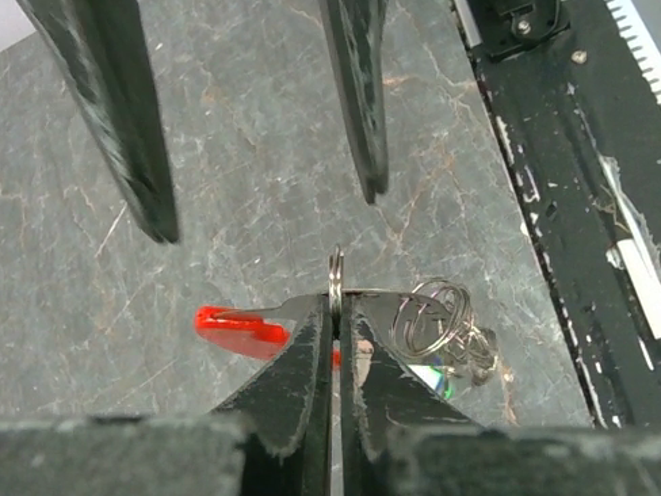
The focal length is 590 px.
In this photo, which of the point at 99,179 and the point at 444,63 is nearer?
the point at 444,63

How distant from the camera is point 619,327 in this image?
1.237 feet

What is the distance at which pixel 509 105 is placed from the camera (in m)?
0.467

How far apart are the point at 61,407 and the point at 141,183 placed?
517mm

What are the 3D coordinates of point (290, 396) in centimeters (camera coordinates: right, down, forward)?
(-0.6, 2.2, 8.7)

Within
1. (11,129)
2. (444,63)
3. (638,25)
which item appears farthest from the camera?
(11,129)

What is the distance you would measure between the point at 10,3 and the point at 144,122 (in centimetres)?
88.0

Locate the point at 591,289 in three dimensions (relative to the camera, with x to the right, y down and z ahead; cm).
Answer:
(17.7, 2.8, 39.3)

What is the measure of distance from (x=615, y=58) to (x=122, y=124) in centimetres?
44.0

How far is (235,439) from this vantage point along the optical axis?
0.115ft

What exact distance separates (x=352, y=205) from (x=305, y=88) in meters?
0.144

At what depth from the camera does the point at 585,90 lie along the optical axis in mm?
442

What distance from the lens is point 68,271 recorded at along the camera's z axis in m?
0.614

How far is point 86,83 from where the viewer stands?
0.333 feet

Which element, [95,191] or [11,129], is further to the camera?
[11,129]

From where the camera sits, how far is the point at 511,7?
1.582ft

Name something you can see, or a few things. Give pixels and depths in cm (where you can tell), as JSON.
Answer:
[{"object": "red tag", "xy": [237, 329]}, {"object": "black rail", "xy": [574, 222], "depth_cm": 41.3}]

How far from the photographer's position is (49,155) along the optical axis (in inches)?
27.63
